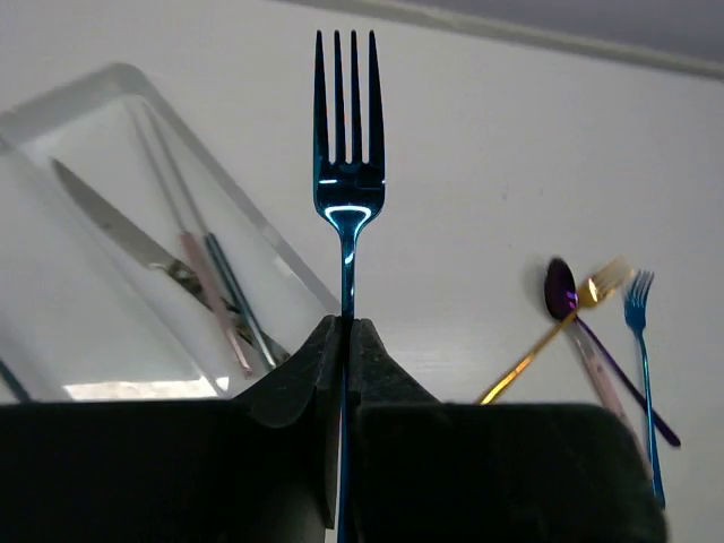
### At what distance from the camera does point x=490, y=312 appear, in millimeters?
about 403 mm

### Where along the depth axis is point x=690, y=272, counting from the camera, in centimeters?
about 48.8 cm

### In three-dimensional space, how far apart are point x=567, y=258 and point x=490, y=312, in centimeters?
about 11.2 cm

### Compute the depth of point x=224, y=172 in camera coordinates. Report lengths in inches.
about 14.2 in

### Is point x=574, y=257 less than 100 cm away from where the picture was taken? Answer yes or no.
yes

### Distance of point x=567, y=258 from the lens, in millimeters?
about 445 mm

